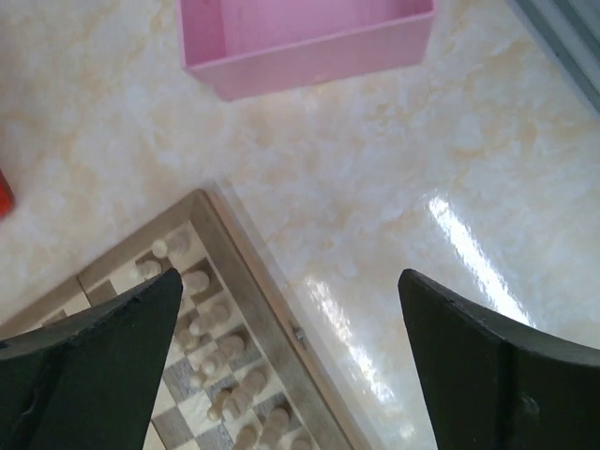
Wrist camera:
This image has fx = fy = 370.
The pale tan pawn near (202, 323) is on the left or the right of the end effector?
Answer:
Left.
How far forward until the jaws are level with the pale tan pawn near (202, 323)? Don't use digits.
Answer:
Five centimetres.
